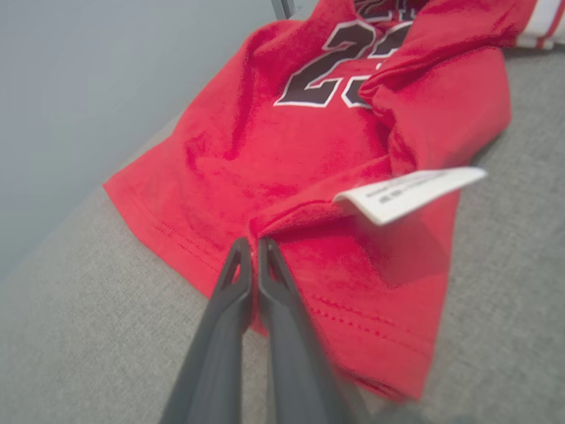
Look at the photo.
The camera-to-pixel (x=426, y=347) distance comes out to 10.0 centimetres.
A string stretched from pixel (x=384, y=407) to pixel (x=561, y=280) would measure 7.2 centimetres.
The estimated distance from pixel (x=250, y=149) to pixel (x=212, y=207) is 5.3 centimetres.
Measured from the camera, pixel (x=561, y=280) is 10.1 centimetres away.
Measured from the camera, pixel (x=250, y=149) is 19.0 centimetres away.
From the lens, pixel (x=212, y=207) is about 15.7 centimetres away.
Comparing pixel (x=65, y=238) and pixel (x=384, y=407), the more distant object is pixel (x=65, y=238).
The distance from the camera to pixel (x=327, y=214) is 12.4 centimetres.
